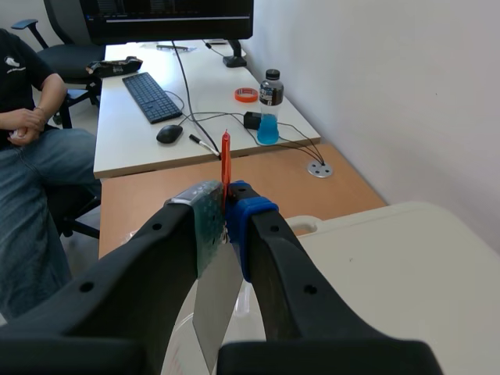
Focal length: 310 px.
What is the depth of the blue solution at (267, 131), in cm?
94.0
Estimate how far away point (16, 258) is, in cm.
85.4
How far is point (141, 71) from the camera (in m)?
1.34
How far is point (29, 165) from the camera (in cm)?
102.0
